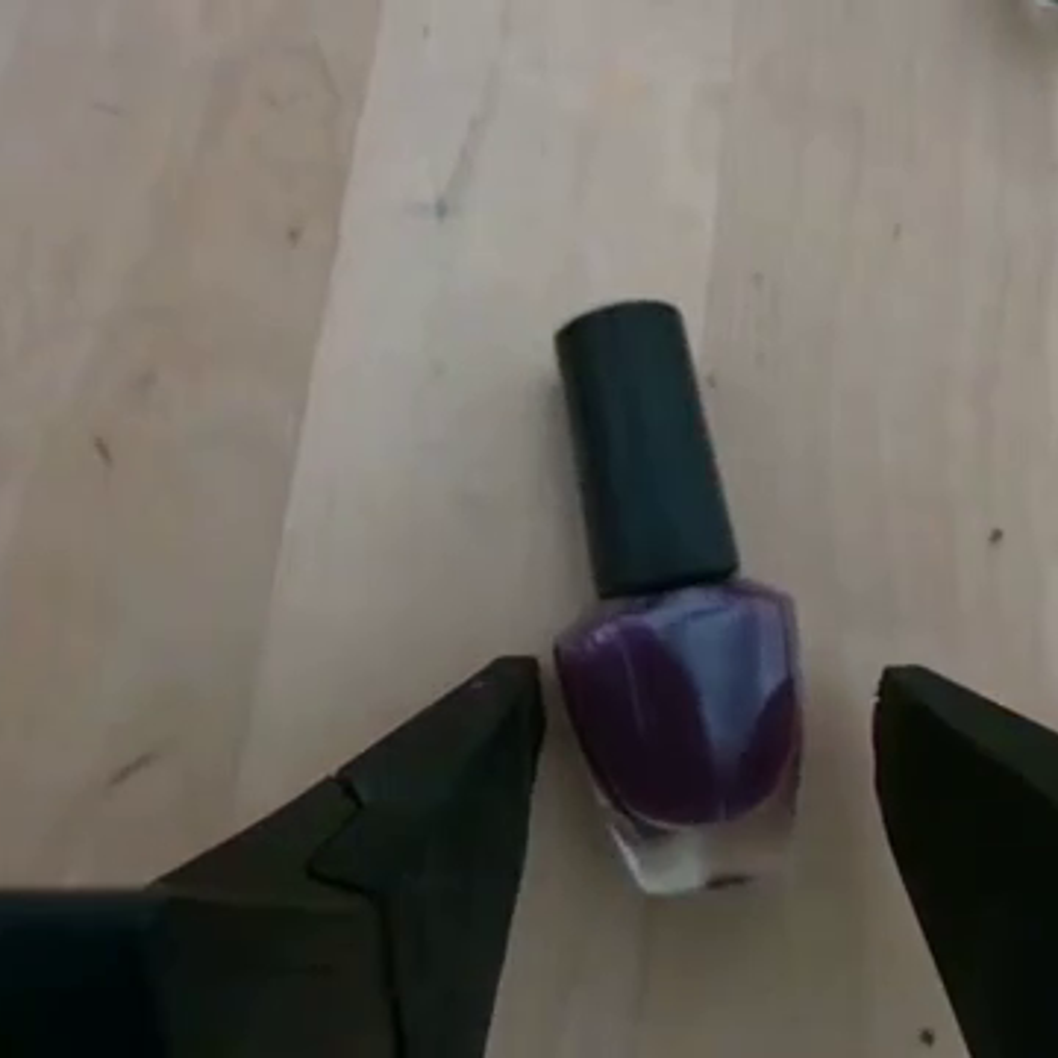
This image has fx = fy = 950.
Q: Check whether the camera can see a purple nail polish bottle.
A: Yes
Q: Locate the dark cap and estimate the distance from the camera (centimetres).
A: (642, 442), 10.0 cm
